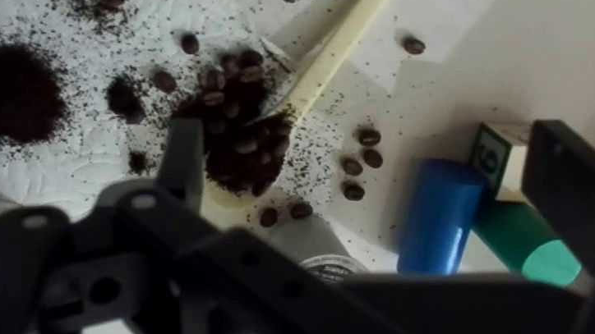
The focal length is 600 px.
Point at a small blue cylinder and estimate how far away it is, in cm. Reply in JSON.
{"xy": [451, 184], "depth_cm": 28.5}
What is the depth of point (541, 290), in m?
0.09
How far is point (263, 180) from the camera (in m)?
0.29
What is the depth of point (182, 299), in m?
0.10
